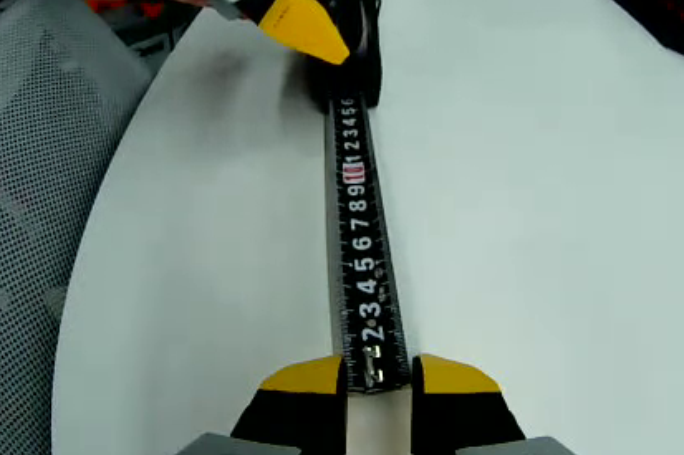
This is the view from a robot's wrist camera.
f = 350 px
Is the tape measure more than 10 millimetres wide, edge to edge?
yes
